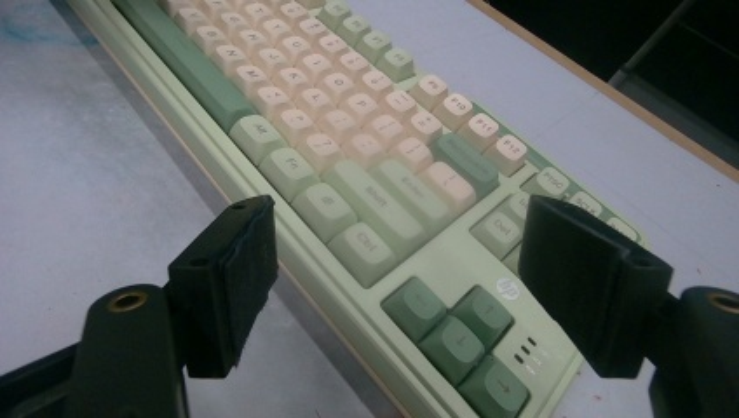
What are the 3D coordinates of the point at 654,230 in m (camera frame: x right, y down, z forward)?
(0.197, 0.015, 0.259)

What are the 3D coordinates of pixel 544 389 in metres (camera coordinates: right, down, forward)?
(0.062, 0.064, 0.134)

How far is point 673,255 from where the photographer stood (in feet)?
0.811

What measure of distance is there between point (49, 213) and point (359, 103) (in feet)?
0.463

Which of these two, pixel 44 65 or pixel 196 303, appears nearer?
pixel 196 303

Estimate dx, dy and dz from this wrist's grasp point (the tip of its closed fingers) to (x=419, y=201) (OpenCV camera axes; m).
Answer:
(0.013, -0.010, 0.052)

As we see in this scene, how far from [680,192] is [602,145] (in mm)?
70

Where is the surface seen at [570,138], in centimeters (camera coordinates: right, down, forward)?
(16.4, -5.7, 30.5)

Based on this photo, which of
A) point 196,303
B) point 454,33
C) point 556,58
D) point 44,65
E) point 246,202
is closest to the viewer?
point 196,303

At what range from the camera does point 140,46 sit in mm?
190

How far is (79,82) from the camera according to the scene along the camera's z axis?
0.191 metres

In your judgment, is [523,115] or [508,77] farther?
[508,77]

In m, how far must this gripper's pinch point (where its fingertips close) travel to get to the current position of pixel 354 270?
0.037

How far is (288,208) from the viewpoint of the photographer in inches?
6.04

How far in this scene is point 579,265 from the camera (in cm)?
7.8

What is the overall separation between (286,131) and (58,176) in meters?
0.096

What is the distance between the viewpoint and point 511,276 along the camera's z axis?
16.0cm

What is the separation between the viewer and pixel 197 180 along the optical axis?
0.573ft

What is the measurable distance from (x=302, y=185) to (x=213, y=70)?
0.081m

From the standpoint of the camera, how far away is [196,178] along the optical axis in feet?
0.574

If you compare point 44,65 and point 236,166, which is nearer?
point 236,166

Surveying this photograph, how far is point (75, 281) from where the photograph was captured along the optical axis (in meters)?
0.133

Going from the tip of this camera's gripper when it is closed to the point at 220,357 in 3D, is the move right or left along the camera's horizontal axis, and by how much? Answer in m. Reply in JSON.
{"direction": "left", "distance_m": 0.036}

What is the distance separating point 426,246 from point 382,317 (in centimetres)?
3.8

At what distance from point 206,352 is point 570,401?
0.518 feet

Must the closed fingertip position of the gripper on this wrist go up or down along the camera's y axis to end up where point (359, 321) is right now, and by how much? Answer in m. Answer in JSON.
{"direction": "down", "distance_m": 0.033}

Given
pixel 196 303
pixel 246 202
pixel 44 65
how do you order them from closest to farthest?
pixel 196 303
pixel 246 202
pixel 44 65
